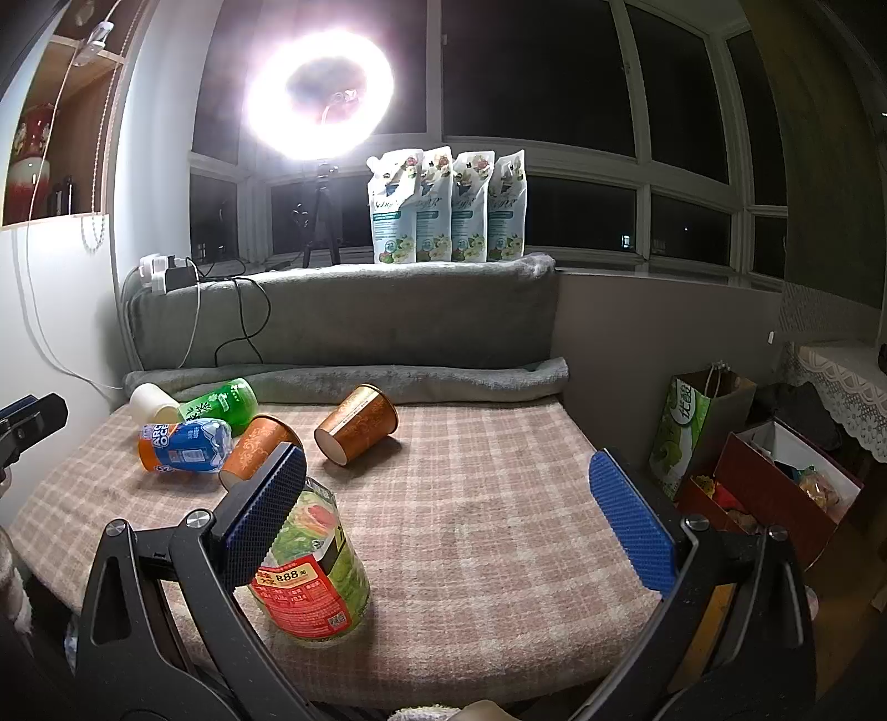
| gripper opening for the orange cup seen at x=365, y=416 (cm) | 5.8 |
| 3D distance between the orange cup seen at x=365, y=416 and the green labelled cup seen at x=232, y=401 (cm) | 20.5 |
| measured depth of the green labelled cup seen at x=232, y=401 (cm) | 40.2 |
